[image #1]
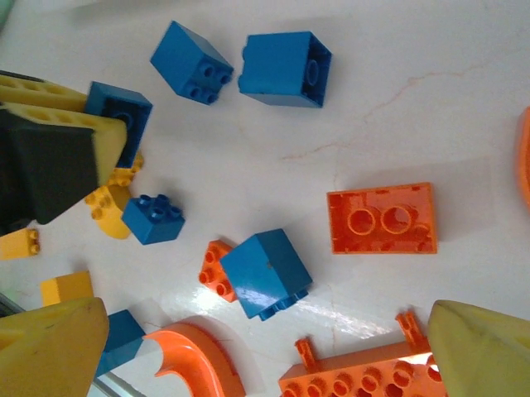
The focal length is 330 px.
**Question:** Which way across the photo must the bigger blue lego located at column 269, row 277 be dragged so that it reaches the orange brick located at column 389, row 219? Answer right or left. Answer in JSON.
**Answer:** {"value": "right"}

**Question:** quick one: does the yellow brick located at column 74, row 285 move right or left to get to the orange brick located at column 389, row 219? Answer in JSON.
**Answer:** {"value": "right"}

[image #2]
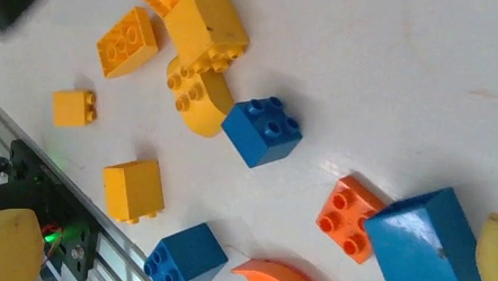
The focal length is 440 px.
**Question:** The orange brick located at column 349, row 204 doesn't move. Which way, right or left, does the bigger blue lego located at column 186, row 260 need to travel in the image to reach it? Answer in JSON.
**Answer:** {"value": "right"}

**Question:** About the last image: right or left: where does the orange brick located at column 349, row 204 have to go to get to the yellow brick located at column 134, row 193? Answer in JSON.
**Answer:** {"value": "left"}

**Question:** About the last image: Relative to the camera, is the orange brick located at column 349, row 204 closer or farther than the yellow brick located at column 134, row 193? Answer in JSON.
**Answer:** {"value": "closer"}

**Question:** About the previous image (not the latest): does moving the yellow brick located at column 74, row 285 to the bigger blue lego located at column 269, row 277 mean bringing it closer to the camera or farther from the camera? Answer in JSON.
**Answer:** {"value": "closer"}

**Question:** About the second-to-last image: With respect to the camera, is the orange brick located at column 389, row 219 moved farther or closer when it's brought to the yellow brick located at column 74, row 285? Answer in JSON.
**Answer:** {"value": "farther"}

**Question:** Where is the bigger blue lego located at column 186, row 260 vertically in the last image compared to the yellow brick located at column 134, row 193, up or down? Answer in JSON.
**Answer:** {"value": "down"}

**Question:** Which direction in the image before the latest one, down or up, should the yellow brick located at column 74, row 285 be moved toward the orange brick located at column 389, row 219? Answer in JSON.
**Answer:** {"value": "up"}

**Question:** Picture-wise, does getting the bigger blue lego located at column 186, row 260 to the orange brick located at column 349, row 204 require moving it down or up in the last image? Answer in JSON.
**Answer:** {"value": "up"}

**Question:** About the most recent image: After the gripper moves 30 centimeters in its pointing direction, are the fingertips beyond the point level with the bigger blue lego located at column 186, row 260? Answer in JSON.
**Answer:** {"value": true}

